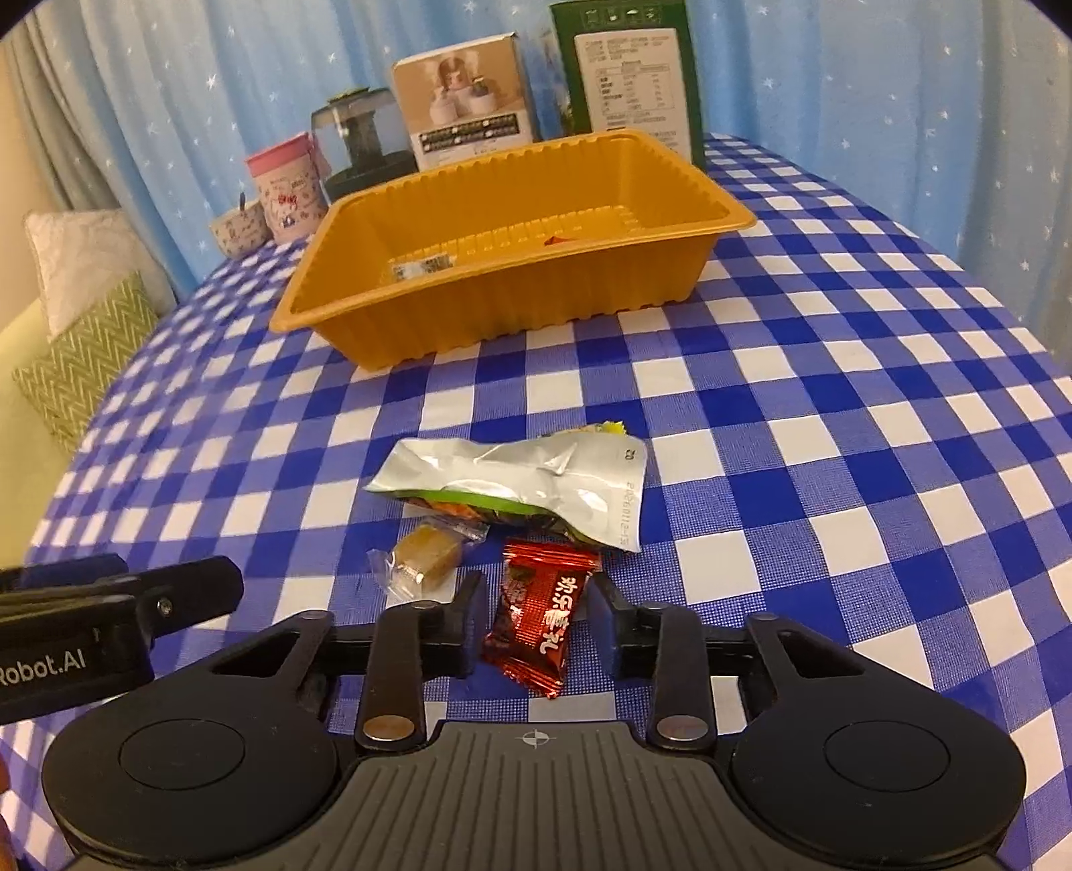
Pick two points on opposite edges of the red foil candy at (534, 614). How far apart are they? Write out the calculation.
Real size ≈ 4.4 cm
Edge pixels: (514, 680), (556, 544)
Apparent size = √((556 - 514)² + (680 - 544)²) = 142 px
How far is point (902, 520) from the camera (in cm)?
16.3
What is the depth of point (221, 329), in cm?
40.2
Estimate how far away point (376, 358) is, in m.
0.289
